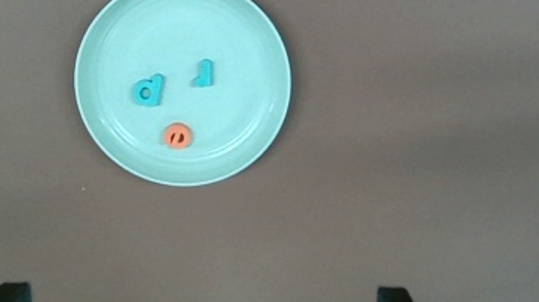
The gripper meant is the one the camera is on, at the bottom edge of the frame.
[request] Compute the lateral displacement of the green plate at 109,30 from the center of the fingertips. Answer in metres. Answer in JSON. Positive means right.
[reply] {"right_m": -0.11}
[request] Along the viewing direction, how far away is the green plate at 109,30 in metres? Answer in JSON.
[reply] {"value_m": 0.54}
